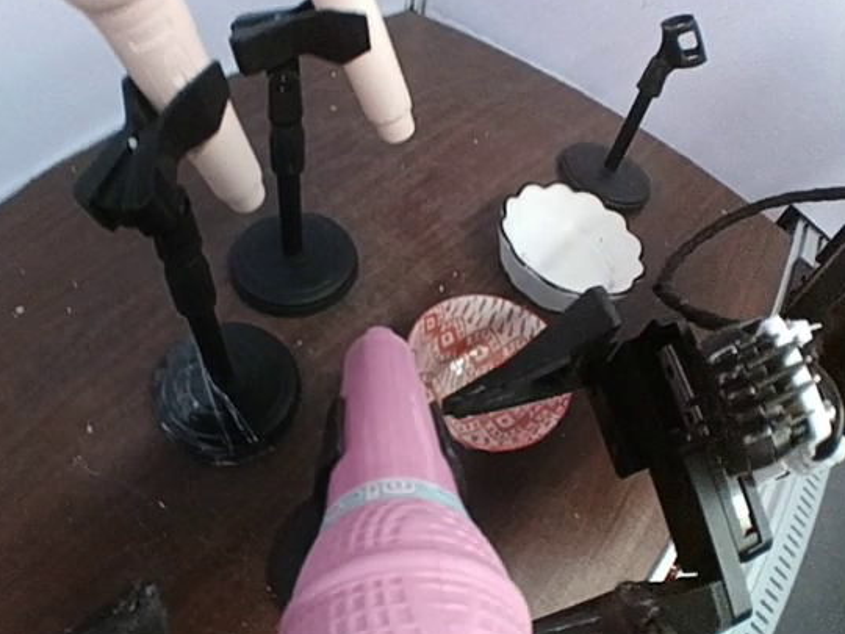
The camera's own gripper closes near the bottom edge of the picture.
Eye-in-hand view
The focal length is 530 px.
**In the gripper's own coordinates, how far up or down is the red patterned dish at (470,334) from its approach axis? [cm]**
down: 6.6 centimetres

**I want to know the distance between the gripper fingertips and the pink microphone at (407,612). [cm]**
2.8 centimetres

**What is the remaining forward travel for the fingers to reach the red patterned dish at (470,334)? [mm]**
297 millimetres

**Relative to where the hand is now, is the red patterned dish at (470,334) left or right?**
right

